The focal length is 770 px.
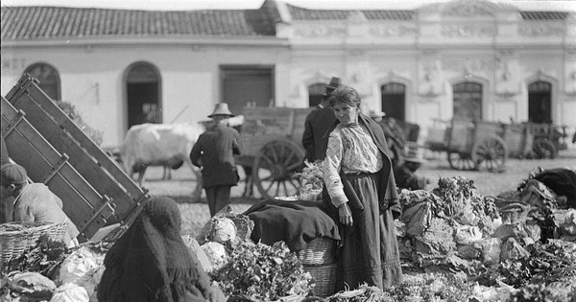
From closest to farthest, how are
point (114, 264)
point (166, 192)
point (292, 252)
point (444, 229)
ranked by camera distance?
point (114, 264) < point (292, 252) < point (444, 229) < point (166, 192)

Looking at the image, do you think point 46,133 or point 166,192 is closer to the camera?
point 46,133

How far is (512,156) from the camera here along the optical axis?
21.1m

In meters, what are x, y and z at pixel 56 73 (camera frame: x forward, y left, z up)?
(23.62, 7.14, 2.40)

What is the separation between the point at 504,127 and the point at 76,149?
14.5 metres

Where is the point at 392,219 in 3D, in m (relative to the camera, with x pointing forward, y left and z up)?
(5.52, -0.75, -0.49)

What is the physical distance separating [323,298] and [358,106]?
4.62 ft

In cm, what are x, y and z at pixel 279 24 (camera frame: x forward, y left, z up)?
(2402, 26, 397)

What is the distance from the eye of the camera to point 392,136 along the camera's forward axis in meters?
9.52

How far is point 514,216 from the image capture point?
660cm

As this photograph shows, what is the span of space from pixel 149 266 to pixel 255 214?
1.67 m

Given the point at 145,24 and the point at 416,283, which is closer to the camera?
the point at 416,283

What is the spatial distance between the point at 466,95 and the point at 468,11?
2.69 metres

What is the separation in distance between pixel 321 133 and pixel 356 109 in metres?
2.63

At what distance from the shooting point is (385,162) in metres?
5.39

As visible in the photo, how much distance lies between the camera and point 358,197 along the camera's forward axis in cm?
528

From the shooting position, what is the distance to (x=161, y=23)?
24.8 meters

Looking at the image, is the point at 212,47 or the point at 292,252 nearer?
the point at 292,252

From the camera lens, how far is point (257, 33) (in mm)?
24828

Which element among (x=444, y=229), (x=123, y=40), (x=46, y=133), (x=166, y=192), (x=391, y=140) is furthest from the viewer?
(x=123, y=40)

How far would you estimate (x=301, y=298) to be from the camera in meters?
4.63

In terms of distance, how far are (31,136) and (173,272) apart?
3.99m

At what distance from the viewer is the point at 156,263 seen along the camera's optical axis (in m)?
3.67
